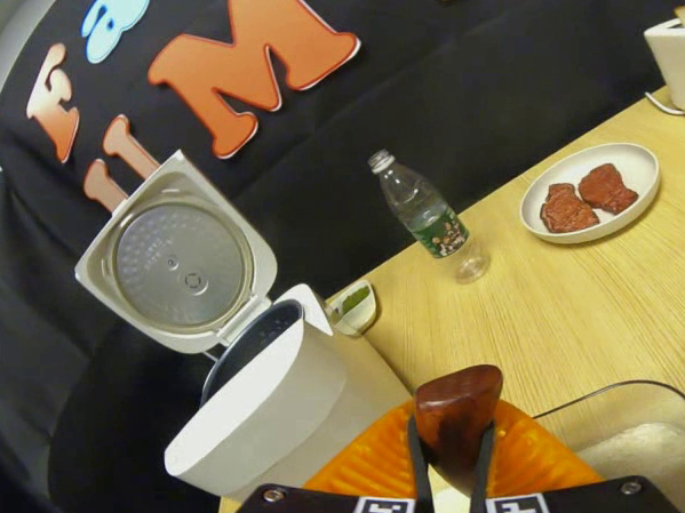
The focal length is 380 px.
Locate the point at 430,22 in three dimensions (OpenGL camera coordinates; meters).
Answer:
(0.122, 0.462, -0.506)

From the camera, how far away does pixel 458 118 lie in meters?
0.599

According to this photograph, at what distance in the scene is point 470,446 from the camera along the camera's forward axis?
0.099 m

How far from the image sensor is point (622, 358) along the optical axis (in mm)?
233

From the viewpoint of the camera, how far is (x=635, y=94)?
48.2 centimetres

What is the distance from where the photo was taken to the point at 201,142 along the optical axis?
0.692m

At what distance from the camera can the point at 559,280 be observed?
36.5 centimetres

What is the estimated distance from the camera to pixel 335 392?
0.850 feet

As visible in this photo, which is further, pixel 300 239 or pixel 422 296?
pixel 300 239

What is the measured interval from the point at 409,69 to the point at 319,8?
218 millimetres

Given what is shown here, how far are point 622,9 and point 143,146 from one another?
3.454ft

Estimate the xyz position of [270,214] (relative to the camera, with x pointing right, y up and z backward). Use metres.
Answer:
(-0.157, 0.098, -0.772)

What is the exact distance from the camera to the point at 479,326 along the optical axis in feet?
1.361

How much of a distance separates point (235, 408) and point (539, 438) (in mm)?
232

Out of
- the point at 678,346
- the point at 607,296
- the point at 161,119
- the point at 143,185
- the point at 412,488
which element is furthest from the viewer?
the point at 161,119

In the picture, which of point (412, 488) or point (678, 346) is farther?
point (678, 346)

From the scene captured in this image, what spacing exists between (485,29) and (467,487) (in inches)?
27.53

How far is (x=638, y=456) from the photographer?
15.9 centimetres

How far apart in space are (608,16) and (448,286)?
2.150 ft

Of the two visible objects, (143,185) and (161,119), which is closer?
(143,185)

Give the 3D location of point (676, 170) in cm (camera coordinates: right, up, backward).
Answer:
(41.9, 12.5, -31.3)

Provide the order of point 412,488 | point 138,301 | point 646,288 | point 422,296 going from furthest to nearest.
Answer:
point 422,296, point 138,301, point 646,288, point 412,488

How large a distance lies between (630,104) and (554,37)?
0.744ft
